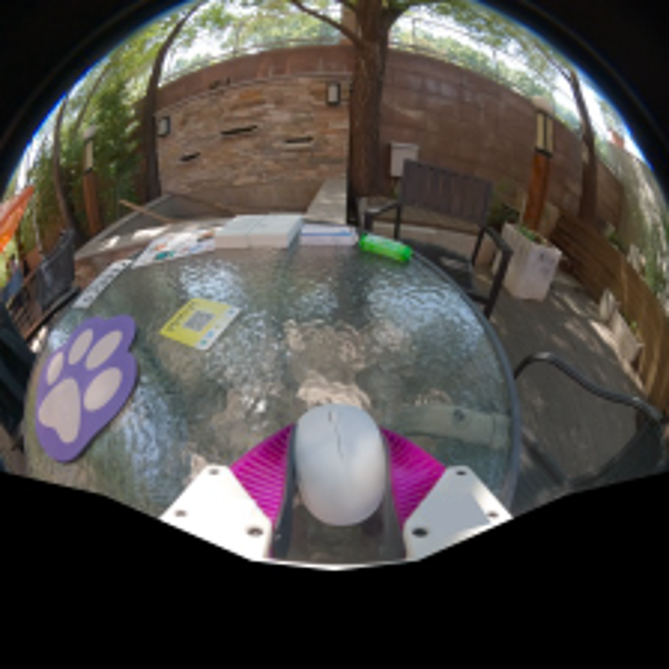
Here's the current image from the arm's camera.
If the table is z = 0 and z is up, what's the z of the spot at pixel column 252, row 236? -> Around 2.1 cm
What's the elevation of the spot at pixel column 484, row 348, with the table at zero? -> Around 0.0 cm
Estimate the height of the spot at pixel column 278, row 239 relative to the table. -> Around 1.6 cm
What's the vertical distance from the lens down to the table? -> Around 20.0 cm
